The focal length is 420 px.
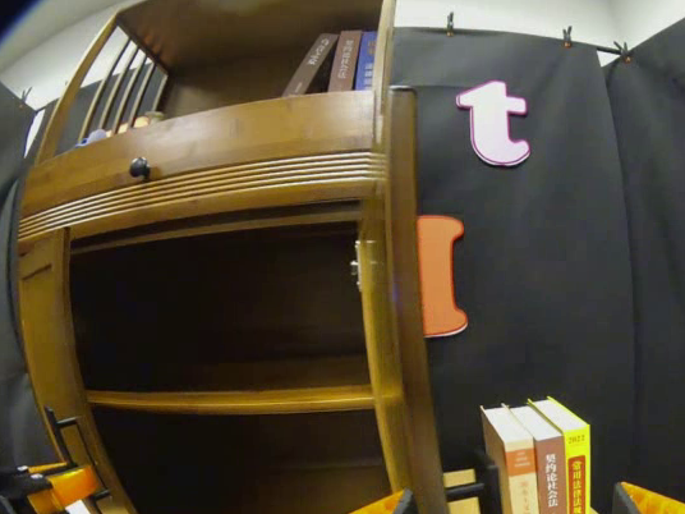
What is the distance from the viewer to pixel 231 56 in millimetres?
918

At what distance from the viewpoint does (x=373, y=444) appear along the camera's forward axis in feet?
2.793

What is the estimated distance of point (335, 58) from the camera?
72.8cm

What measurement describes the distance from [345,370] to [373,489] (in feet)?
1.035

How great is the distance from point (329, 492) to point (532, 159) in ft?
3.527

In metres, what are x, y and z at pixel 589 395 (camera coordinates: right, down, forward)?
(0.649, 0.432, 0.898)

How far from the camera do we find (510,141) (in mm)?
1047

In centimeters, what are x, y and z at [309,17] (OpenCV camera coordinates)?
(-13.9, -59.9, 78.5)

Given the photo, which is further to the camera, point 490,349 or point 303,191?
point 490,349

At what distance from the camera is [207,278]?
90.7cm

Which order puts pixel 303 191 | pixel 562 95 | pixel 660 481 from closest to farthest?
pixel 303 191, pixel 660 481, pixel 562 95

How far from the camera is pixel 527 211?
100.8 cm

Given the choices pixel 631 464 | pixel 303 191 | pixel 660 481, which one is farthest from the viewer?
pixel 631 464

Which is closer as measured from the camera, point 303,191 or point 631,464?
point 303,191

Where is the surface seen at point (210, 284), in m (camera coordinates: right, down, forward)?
(-0.308, 0.060, 0.904)

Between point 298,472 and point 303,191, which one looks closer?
point 303,191

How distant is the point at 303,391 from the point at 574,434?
367mm

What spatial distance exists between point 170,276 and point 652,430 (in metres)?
1.336

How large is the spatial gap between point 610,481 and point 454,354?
67.3 centimetres

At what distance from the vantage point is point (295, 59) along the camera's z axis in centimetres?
90.5

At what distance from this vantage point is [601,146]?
3.334 ft

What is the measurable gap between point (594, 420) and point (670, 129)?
3.268ft

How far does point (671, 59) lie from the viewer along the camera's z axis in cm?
80.6
